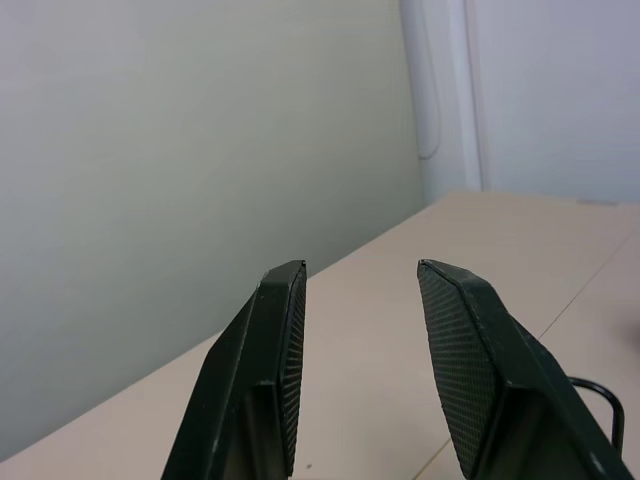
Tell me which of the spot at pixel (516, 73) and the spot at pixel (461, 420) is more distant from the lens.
Looks like the spot at pixel (516, 73).
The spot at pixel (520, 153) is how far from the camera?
Approximately 941 mm.
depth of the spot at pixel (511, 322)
I'd say 68 mm.
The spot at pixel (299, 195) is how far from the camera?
859 mm.
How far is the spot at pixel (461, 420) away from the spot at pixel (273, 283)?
Close to 44 mm.
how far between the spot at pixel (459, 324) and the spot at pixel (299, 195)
Around 797 mm.
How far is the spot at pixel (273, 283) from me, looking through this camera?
79 mm or so.
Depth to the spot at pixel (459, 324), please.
Around 73 mm.
